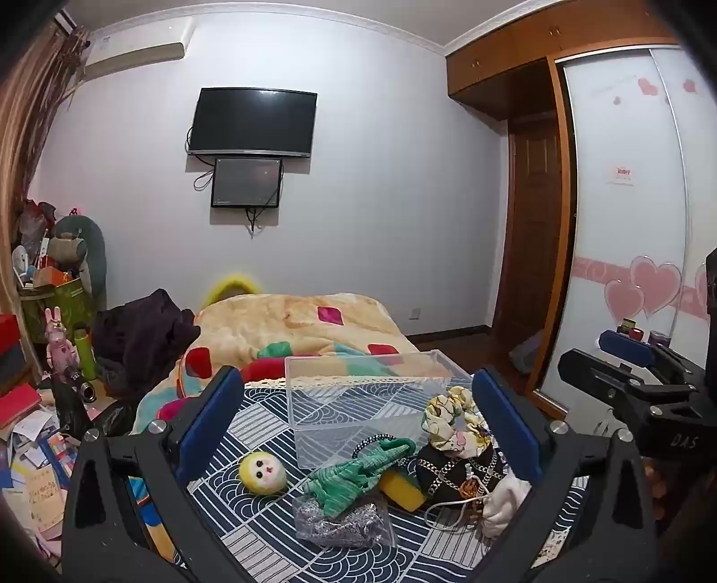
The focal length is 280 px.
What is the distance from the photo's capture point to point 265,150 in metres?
1.337

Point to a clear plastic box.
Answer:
(368, 395)

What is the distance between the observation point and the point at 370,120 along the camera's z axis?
1579 millimetres

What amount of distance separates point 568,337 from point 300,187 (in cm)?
170.9

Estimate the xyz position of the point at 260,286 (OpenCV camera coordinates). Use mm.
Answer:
(-598, -25, 1588)

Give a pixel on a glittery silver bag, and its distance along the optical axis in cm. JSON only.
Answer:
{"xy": [345, 520], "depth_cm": 17.4}

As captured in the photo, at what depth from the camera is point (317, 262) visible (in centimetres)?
169.1

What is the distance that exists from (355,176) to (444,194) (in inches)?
28.50

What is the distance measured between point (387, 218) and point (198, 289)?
128.9cm

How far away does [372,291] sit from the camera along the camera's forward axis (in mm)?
1889

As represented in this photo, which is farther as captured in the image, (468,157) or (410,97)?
(468,157)

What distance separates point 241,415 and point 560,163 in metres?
2.363

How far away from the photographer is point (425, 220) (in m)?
1.909

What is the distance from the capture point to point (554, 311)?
1145 millimetres

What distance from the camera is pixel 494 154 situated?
2.032 metres

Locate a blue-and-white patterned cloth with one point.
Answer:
[269,529]

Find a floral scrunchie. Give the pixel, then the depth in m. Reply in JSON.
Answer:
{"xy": [453, 422], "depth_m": 0.262}

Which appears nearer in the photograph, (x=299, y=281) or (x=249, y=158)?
(x=249, y=158)

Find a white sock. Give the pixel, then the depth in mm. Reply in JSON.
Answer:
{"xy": [507, 498], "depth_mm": 163}

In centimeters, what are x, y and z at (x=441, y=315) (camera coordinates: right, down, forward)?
(67.3, 20.8, 219.1)

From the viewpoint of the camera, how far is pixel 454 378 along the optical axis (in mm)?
390

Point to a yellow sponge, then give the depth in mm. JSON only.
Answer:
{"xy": [403, 489], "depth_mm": 211}

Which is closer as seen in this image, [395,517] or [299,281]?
[395,517]
